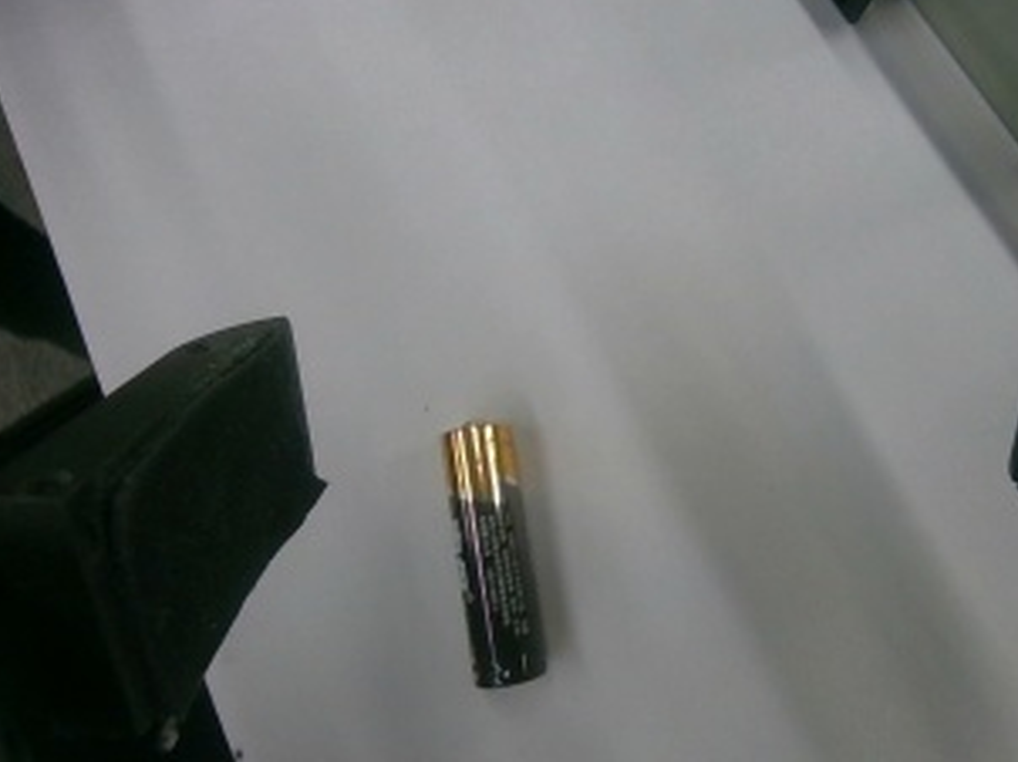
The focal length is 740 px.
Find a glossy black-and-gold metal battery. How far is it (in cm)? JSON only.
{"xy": [493, 554], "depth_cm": 13.8}
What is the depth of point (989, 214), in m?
0.147
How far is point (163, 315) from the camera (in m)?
0.169
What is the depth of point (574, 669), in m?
0.145
